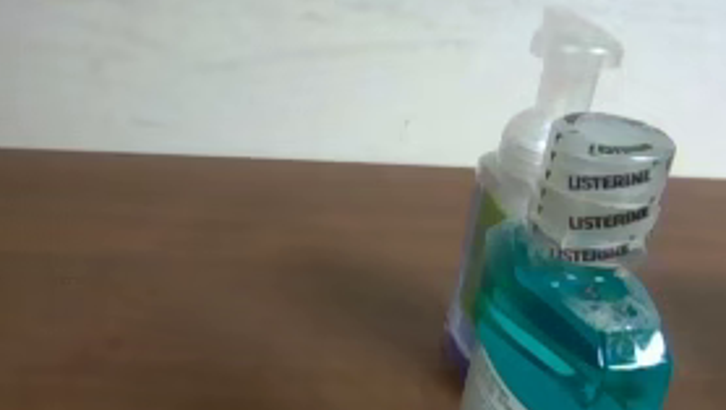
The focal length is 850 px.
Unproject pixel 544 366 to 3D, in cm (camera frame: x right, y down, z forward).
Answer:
(4.9, 4.4, 23.7)

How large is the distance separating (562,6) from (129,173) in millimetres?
321

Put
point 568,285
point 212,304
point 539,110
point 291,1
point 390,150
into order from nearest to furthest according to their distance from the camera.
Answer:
point 568,285 < point 539,110 < point 212,304 < point 291,1 < point 390,150

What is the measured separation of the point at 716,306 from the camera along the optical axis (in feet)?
1.674

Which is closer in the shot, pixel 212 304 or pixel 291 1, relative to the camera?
pixel 212 304

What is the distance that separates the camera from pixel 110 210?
1.735ft

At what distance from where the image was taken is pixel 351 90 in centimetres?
61.9

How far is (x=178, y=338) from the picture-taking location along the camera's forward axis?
16.33 inches

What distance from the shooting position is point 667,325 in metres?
0.485

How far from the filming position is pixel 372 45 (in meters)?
0.605

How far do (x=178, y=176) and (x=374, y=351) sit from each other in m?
0.227

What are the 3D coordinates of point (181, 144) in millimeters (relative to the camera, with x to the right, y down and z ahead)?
(-135, -44, 618)

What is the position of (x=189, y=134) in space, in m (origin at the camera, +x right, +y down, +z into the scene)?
(-0.128, -0.051, 0.616)

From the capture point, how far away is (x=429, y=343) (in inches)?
17.31

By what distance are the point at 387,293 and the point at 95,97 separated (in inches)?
10.43

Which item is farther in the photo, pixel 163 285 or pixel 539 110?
pixel 163 285

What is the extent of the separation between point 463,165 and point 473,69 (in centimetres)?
7.6

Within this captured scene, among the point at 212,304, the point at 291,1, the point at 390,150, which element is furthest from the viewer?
the point at 390,150

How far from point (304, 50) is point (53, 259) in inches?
9.21

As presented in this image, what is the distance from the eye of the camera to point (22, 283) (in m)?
0.440

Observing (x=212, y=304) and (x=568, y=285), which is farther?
(x=212, y=304)

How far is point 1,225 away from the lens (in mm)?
494

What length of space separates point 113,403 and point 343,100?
32.1 cm
